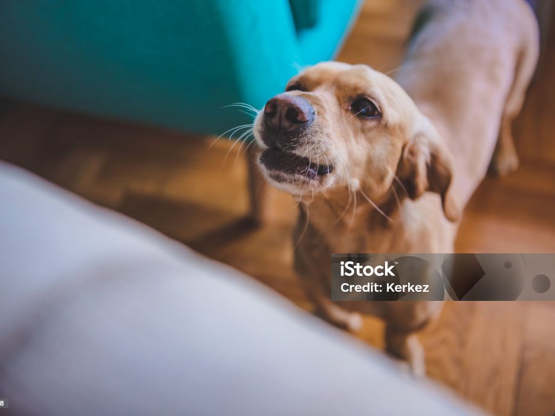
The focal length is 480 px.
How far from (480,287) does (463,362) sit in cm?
22

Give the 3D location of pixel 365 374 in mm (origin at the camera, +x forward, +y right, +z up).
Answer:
(280, 51, -98)

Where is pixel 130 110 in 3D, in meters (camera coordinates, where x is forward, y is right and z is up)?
(0.64, -0.20, 0.13)

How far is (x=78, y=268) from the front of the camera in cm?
29

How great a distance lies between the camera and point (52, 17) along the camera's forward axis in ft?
1.75

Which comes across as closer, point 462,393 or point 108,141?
point 462,393

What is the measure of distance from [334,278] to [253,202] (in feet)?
0.98

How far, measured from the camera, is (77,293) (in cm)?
28

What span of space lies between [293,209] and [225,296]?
0.23m

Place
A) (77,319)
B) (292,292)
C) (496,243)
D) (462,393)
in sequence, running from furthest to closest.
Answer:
(292,292) > (462,393) > (496,243) > (77,319)

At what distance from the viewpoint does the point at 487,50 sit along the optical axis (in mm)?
460

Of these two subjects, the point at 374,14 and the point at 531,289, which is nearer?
the point at 531,289

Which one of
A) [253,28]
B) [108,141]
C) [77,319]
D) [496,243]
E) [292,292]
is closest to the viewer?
[77,319]

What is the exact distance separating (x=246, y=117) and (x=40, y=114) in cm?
70

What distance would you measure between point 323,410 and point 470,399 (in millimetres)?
405

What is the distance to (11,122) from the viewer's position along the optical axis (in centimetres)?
96

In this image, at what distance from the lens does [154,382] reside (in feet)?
0.86

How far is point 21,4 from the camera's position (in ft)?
1.78

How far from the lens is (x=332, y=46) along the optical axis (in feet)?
1.75

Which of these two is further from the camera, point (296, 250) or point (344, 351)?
point (296, 250)

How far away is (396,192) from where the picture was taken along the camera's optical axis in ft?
1.34

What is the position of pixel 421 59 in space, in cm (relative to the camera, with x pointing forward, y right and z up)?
(44, 13, 14)

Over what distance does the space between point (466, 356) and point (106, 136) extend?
79 cm
